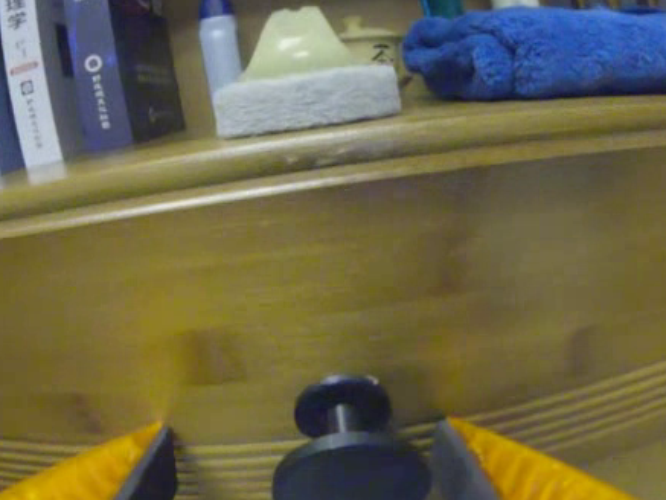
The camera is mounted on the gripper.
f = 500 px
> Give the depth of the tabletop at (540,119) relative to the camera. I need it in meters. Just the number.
0.131
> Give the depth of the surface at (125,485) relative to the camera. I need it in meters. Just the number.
0.100
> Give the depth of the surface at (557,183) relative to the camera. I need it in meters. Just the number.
0.128
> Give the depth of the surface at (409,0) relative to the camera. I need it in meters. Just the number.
0.439
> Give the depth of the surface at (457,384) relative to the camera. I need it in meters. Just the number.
0.144
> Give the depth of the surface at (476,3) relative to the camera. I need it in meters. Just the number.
0.440
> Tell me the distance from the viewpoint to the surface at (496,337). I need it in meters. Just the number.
0.141
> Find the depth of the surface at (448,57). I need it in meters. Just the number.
0.245
